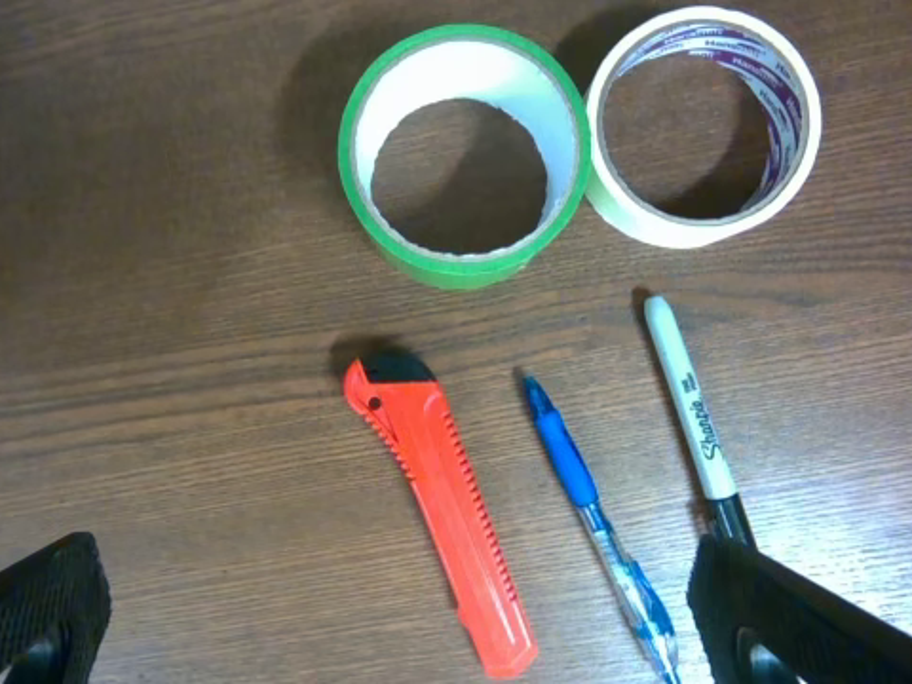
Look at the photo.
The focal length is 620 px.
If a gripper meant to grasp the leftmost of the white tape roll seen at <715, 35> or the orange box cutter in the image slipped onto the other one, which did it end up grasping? the white tape roll
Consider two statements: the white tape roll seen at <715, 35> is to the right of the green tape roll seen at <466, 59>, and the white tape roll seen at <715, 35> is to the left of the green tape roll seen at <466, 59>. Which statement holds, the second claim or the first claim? the first claim
